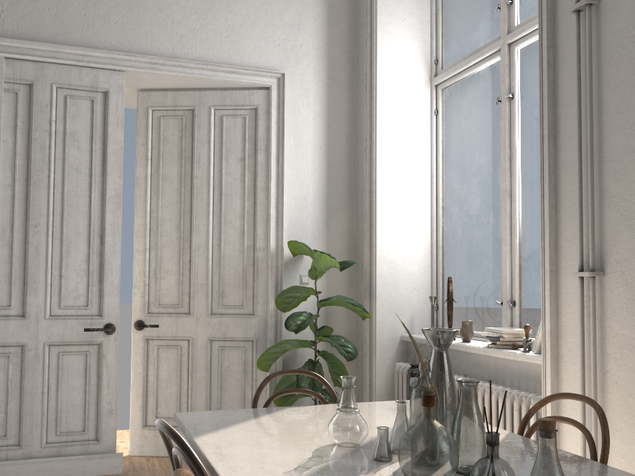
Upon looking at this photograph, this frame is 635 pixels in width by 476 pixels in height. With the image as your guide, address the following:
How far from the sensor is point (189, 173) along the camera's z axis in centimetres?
490

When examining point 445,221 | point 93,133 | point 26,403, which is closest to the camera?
point 26,403

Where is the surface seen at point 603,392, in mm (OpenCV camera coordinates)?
(1178, 637, 2643)

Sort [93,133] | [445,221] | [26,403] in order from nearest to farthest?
[26,403] → [93,133] → [445,221]

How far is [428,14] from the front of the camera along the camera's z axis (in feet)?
16.4

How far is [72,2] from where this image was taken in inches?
174

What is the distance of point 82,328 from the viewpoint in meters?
4.32

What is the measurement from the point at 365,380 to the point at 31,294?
2.43 metres

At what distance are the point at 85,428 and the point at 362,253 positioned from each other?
2358mm

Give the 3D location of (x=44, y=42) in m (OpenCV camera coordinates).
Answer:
(-1.87, -1.34, 4.35)

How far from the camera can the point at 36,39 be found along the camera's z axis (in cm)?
433

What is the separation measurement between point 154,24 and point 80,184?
128 centimetres

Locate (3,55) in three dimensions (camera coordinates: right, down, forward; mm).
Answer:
(-2103, -1224, 4247)

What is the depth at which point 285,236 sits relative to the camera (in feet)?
15.9

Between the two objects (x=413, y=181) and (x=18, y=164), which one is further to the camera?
(x=413, y=181)

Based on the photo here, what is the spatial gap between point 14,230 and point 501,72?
3.38 metres

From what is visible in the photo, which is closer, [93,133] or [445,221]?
[93,133]

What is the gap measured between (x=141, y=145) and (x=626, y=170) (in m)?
3.52

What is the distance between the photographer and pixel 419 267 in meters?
4.82

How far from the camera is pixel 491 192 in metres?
4.27

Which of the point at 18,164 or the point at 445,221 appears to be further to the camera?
the point at 445,221

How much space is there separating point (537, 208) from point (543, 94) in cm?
96

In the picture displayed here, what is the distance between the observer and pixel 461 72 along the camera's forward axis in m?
4.63
